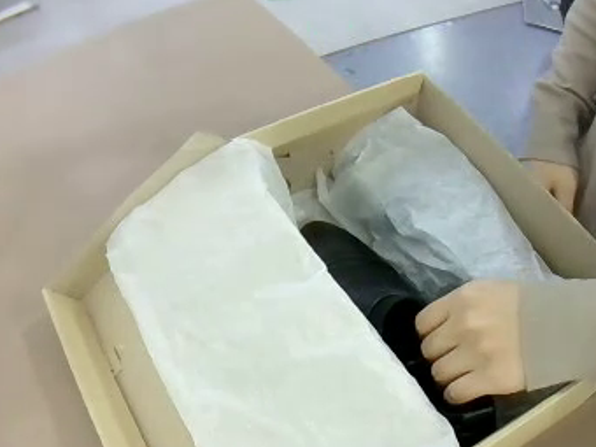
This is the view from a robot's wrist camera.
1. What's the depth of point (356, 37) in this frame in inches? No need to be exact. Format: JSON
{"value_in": 86}
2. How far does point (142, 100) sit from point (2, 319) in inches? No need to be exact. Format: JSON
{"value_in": 13}
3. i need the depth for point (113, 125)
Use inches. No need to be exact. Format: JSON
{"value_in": 30}
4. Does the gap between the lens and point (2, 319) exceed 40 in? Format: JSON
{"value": false}
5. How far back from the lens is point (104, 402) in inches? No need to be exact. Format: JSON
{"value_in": 20}
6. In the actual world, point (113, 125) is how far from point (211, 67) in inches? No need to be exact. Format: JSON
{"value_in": 6}
